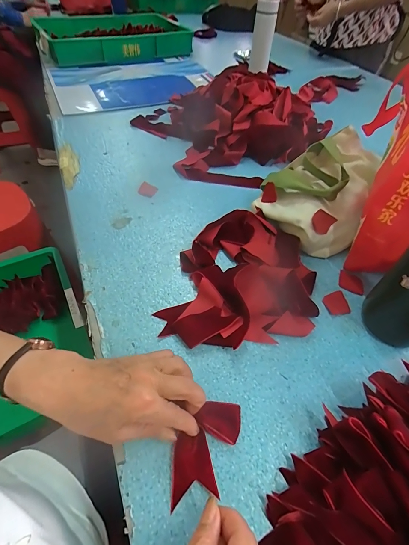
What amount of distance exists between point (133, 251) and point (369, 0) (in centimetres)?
136.0

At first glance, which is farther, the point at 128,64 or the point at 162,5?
the point at 162,5

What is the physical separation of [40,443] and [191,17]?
2.105 metres

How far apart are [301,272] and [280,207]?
0.407ft

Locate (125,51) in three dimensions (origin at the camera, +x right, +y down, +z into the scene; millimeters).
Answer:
(-285, -798, 1020)

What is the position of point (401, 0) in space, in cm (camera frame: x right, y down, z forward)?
(73.1, -100.7, 104.6)

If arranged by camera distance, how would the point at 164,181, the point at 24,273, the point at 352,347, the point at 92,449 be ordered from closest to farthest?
the point at 352,347
the point at 92,449
the point at 164,181
the point at 24,273

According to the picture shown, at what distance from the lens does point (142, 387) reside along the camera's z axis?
24.3 cm

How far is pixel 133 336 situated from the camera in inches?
13.99

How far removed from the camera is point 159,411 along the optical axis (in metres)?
0.245

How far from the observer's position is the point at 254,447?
284 millimetres

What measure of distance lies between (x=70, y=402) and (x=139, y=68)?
3.986ft

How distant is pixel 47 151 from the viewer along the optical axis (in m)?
1.835

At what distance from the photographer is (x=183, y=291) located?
40.4 cm

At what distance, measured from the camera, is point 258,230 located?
0.469m

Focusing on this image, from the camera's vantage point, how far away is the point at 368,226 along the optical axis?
38.6cm

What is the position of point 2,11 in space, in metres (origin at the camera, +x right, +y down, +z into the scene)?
(-0.872, -1.127, 1.220)

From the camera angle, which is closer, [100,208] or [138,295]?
[138,295]

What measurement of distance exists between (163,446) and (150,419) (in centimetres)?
5.9

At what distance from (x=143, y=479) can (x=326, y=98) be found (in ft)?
3.568

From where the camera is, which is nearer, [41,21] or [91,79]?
[91,79]

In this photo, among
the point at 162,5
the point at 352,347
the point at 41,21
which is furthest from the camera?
the point at 162,5

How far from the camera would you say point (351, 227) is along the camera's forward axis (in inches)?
17.70
